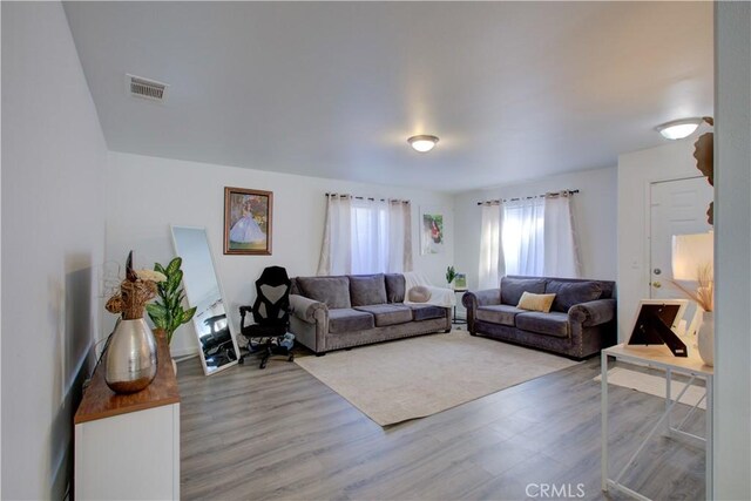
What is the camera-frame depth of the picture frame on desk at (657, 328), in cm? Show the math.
Edge pixels: (627, 343), (685, 344)
Physical size across the view ~ 30.2 cm
Size in pixels = sqrt((685 - 627)**2 + (344 - 343)**2) = 58 px
Focal length ~ 350 px
Distance from the camera = focal length * physical size / size in pixels = 350 * 30.2 / 58 = 182.2 cm
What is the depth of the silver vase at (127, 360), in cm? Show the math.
Edge pixels: (130, 319), (130, 393)
Physical size across the view ~ 29.7 cm
Size in pixels = 393 - 319 = 74 px
Distance from the camera = focal length * physical size / size in pixels = 350 * 29.7 / 74 = 140.5 cm
